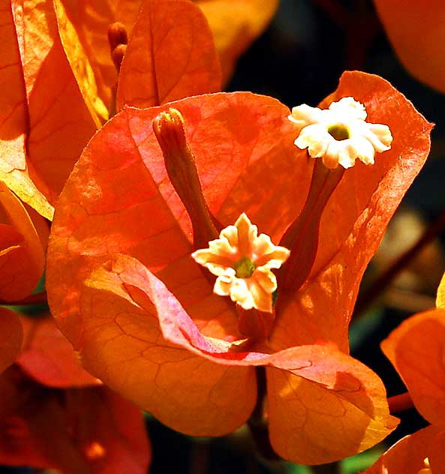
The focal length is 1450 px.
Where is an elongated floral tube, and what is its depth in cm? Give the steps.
Pixel: (307, 229)
Edge pixels: (281, 298), (326, 168)
Apparent size = √((326 − 281)² + (298 − 168)²) = 138 px
True size ≈ 1.5 cm
Distance from the camera = focal length × true size / apparent size = 1450 × 1.5 / 138 = 15.8 cm
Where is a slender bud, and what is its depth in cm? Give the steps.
Pixel: (184, 175)
Edge pixels: (163, 112), (207, 244)
Apparent size = √((207 − 163)² + (244 − 112)²) = 139 px
True size ≈ 1.5 cm
Distance from the camera = focal length × true size / apparent size = 1450 × 1.5 / 139 = 15.6 cm
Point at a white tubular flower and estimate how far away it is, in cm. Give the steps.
Pixel: (340, 133)
Edge pixels: (289, 118), (390, 145)
Apparent size = √((390 − 289)² + (145 − 118)²) = 105 px
True size ≈ 1.1 cm
Distance from the camera = focal length × true size / apparent size = 1450 × 1.1 / 105 = 15.2 cm
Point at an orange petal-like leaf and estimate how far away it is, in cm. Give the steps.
Pixel: (357, 216)
Edge pixels: (310, 342), (400, 94)
Apparent size = √((400 − 310)² + (342 − 94)²) = 264 px
True size ≈ 2.9 cm
Distance from the camera = focal length × true size / apparent size = 1450 × 2.9 / 264 = 15.9 cm
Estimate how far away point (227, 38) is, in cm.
20.6
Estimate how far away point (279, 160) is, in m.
0.164
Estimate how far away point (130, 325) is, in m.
0.153
